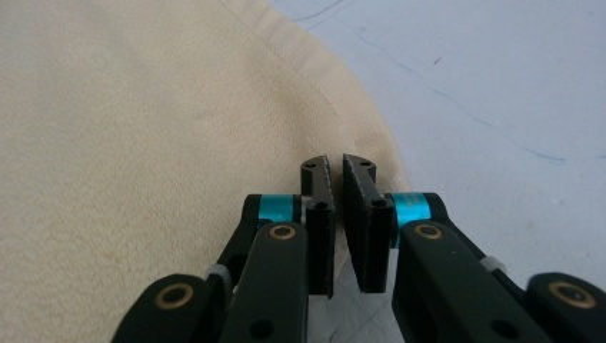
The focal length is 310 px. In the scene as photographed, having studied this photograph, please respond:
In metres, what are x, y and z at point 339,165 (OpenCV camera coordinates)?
(0.012, -0.002, 0.099)

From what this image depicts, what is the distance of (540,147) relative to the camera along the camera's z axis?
0.375ft

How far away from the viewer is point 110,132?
0.119m

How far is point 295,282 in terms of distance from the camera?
0.181 ft

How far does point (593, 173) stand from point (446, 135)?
0.050 meters

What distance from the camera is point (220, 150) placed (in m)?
0.110

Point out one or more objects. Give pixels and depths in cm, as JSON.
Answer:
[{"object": "towel", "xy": [142, 129], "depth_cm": 11.9}]

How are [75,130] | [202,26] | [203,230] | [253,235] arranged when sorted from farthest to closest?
[202,26], [75,130], [203,230], [253,235]

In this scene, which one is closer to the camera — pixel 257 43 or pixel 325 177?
pixel 325 177

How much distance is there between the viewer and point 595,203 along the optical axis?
104 millimetres

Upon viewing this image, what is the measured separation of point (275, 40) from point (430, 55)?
6.9 centimetres

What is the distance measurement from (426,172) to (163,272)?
9.4 centimetres

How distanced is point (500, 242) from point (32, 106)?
190mm

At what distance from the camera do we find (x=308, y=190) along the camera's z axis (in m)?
0.090

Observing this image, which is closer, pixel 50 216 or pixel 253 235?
pixel 253 235

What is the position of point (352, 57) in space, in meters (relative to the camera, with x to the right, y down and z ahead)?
(0.022, -0.051, 0.139)

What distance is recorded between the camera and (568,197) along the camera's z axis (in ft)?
0.349

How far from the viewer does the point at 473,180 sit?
0.112 m
